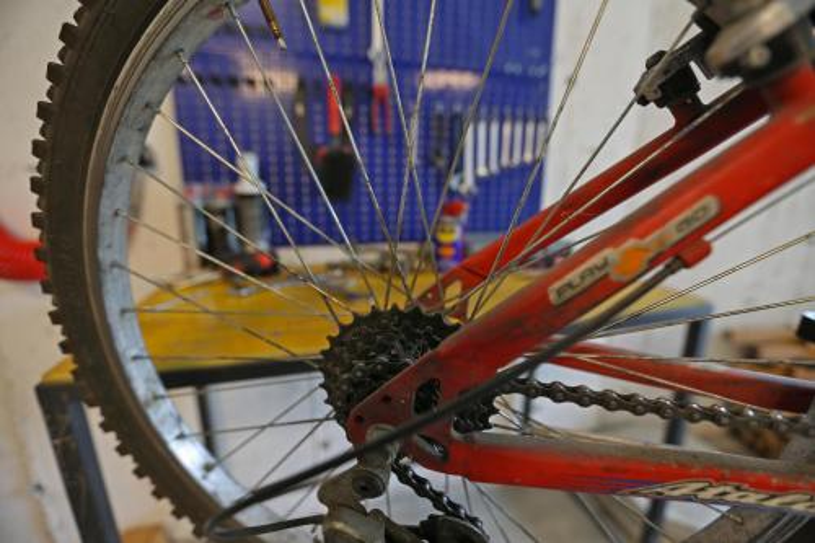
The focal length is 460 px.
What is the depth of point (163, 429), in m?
0.49
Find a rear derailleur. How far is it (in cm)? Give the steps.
Location: (377, 520)
Endpoints: (320, 486), (486, 542)
Size in the image = √((486 - 320)² + (542 - 486)²) = 175 px
Real size ≈ 13.3 cm
Depth = focal length × real size / size in the image = 460 × 13.3 / 175 = 35.0 cm
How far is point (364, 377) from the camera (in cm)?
39.2
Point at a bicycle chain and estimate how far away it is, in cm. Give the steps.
Location: (432, 494)
Endpoints: (392, 465), (483, 529)
Size in the image = √((483 - 392)² + (529 - 465)²) = 111 px
Real size ≈ 9.6 cm
Depth = focal length × real size / size in the image = 460 × 9.6 / 111 = 39.8 cm
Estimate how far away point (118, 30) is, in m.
0.38
